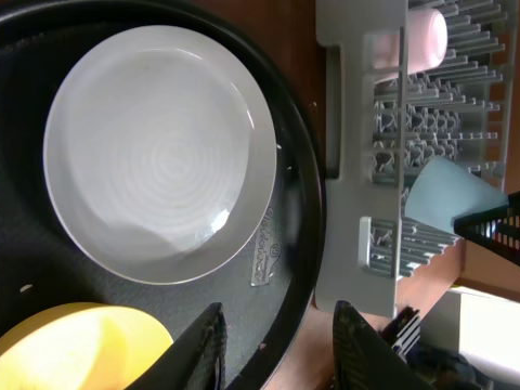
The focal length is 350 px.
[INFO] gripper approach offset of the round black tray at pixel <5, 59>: 138 millimetres.
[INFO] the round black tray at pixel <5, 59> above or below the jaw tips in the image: Above.
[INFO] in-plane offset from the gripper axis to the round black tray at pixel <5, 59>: 155 millimetres to the left, then 55 millimetres up.
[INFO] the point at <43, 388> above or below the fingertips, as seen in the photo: Below.
